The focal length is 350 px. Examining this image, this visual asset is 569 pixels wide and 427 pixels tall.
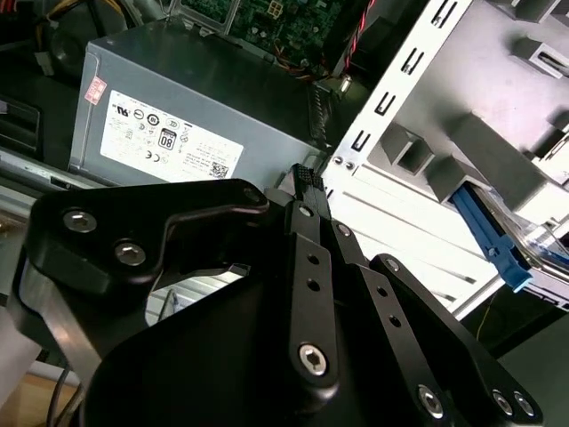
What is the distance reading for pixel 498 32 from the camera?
0.988 feet

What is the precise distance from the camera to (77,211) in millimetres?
75

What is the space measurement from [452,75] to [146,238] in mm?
336

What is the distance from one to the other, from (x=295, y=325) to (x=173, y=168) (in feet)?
0.55

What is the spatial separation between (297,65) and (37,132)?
204 millimetres

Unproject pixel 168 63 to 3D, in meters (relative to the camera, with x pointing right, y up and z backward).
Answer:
(-0.067, 0.086, -0.202)

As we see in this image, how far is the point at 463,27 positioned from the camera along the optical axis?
0.30 meters

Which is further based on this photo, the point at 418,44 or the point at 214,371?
the point at 418,44

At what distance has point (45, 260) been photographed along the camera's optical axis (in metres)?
0.07

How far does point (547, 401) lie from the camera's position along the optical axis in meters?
1.62

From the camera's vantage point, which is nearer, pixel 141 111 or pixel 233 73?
pixel 141 111

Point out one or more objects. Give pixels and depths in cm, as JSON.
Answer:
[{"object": "rail", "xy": [494, 234], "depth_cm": 28.6}]

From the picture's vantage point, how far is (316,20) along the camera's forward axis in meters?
0.29

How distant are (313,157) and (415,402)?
0.16 metres

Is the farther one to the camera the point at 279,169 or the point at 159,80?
the point at 279,169

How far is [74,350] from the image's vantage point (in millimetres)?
67

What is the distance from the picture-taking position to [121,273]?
6.6cm

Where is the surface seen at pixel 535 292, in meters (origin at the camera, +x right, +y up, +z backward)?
(0.193, -0.061, -0.266)
